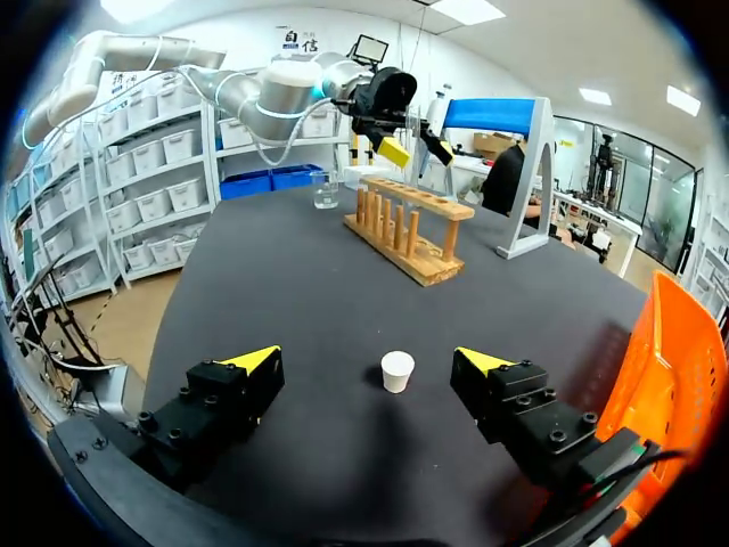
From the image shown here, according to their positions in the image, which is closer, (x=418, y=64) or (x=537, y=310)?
(x=537, y=310)

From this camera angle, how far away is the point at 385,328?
0.212 metres

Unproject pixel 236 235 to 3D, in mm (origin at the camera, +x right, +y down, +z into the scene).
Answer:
(-258, -61, 413)

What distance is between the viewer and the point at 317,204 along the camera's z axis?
54.4cm

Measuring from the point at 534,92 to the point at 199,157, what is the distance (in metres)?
5.709

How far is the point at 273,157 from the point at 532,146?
2.344 m

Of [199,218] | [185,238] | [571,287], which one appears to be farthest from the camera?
[199,218]

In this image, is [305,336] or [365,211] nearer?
[305,336]

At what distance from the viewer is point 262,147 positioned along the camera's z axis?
154.9cm

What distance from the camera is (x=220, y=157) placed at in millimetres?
1712

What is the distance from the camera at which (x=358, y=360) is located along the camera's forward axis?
180 millimetres

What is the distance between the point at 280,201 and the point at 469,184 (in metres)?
3.284

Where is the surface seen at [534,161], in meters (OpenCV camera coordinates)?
(0.247, -0.157, 0.270)

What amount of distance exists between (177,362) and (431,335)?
0.239 m

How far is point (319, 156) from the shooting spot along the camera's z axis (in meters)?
2.274

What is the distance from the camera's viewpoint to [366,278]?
0.937 ft

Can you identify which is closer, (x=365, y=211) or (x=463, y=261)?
(x=463, y=261)

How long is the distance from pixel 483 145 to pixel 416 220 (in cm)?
341.3

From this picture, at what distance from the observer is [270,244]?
1.228ft

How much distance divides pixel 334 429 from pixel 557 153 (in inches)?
250.64

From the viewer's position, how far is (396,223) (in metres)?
0.307

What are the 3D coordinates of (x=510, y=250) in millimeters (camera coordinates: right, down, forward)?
(220, -26, 328)

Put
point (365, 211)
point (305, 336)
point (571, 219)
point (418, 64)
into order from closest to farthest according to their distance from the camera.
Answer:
point (305, 336) < point (365, 211) < point (418, 64) < point (571, 219)
